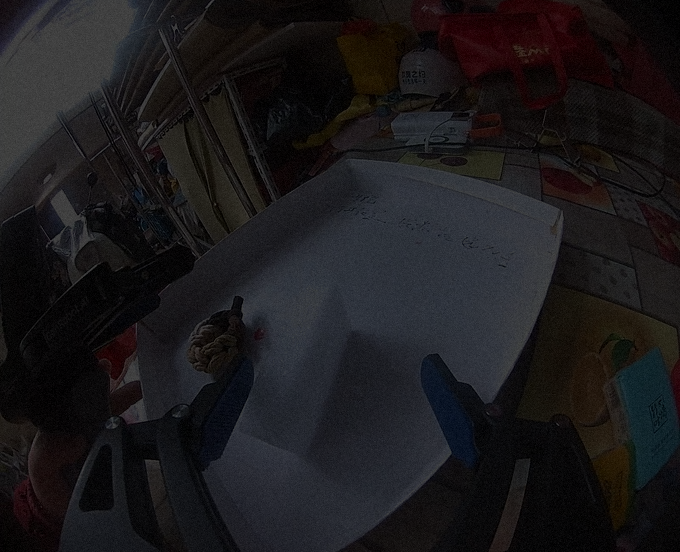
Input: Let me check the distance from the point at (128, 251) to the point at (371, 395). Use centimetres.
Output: 163.8
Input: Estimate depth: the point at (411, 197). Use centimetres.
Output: 25.3
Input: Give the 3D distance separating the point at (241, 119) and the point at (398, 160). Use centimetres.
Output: 70.0
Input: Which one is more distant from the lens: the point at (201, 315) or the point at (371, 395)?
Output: point at (201, 315)
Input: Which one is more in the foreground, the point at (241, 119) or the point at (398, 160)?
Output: point at (398, 160)
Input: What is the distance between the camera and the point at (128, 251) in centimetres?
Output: 116.9
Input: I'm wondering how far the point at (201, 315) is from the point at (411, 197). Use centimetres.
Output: 24.5
